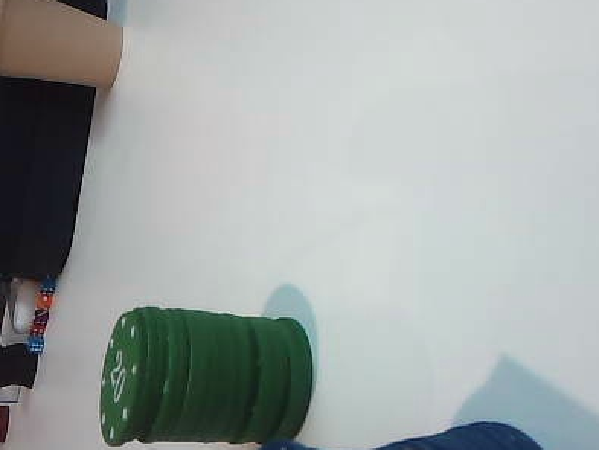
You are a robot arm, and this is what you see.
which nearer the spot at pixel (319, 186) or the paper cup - The spot at pixel (319, 186)
